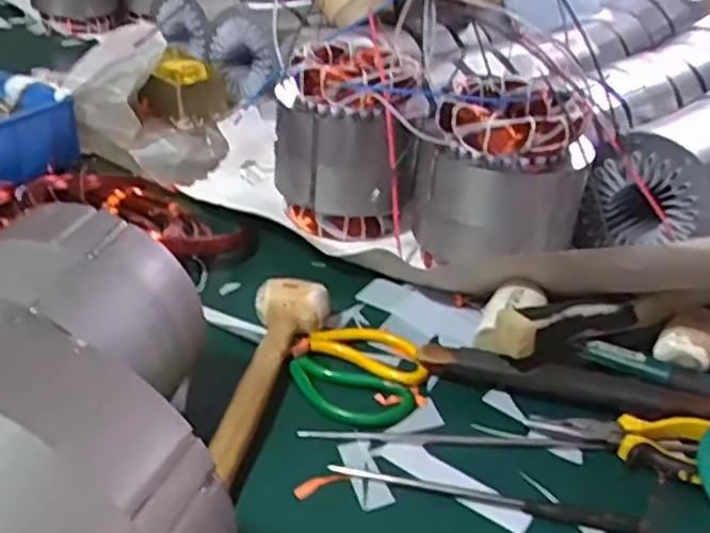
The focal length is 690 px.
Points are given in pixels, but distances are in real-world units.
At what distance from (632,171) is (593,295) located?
17.1cm

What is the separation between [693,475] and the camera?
18.80 inches

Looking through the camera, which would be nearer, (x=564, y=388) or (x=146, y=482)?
(x=146, y=482)

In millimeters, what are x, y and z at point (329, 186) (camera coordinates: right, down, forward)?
(-26, -84, 716)

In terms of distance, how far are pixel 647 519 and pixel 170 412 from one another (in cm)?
32.7

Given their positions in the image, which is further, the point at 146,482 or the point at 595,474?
the point at 595,474

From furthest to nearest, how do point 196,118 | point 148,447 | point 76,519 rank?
point 196,118 > point 148,447 > point 76,519

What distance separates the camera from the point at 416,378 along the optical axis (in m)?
0.563

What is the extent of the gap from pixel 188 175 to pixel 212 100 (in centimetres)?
22.8

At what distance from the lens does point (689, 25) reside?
1364 millimetres

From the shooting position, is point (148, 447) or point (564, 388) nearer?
point (148, 447)

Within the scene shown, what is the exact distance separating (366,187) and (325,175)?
0.047 m

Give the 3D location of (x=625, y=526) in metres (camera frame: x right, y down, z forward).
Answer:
(0.172, 0.165, 0.438)

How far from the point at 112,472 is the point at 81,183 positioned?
1.810 ft

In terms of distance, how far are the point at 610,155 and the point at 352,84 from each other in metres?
0.276

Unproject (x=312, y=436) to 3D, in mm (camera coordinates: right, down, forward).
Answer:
(-31, 126, 510)

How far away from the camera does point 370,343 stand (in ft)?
1.968

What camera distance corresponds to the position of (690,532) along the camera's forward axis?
17.24 inches

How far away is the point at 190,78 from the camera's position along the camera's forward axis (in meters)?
1.009

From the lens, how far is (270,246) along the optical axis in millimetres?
738

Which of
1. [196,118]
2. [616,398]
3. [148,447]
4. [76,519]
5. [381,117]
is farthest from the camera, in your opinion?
[196,118]

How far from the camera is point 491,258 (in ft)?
2.083

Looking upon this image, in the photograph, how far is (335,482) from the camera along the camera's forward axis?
47.2cm
